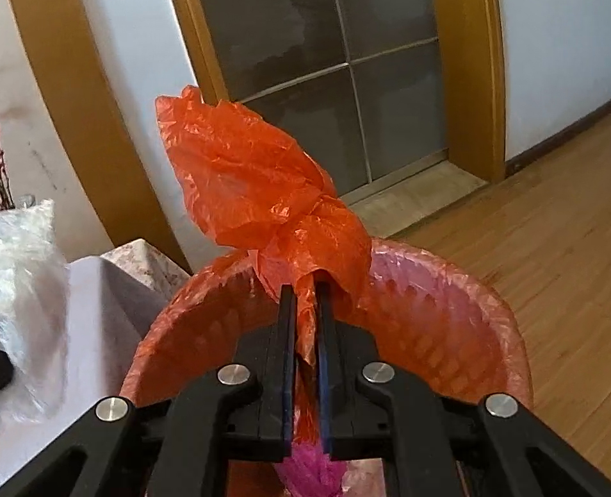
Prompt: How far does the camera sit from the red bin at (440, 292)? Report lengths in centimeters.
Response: In this image, the depth of the red bin at (440, 292) is roughly 29.4 cm.

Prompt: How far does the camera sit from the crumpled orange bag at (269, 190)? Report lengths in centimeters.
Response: In this image, the depth of the crumpled orange bag at (269, 190) is roughly 12.6 cm.

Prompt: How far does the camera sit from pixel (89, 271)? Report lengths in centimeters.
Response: In this image, the depth of pixel (89, 271) is roughly 42.2 cm.

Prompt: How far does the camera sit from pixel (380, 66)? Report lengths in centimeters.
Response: In this image, the depth of pixel (380, 66) is roughly 132.5 cm.

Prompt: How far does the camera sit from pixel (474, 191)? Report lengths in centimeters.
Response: In this image, the depth of pixel (474, 191) is roughly 146.7 cm.

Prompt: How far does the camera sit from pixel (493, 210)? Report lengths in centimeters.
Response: In this image, the depth of pixel (493, 210) is roughly 135.3 cm.

